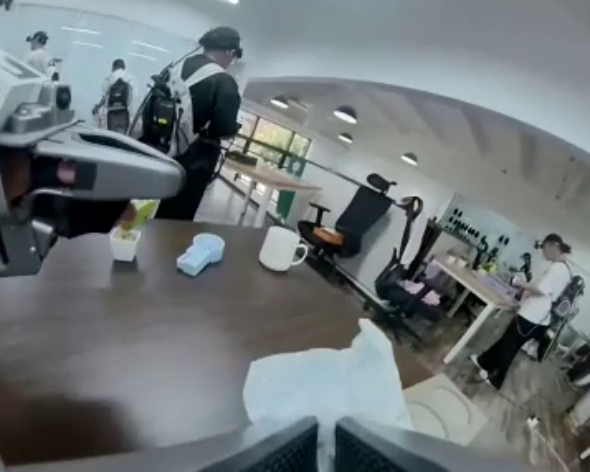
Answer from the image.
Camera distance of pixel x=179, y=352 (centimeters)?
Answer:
I'd say 32.0 centimeters.
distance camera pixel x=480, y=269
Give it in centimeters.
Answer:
Roughly 258.5 centimeters from the viewpoint.
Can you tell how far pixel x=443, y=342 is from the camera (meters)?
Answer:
That's 2.224 meters.
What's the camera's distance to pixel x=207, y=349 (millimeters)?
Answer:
Maybe 343 millimeters.
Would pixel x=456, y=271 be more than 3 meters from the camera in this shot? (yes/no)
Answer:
no
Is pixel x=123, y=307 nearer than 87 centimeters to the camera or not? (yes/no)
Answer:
yes
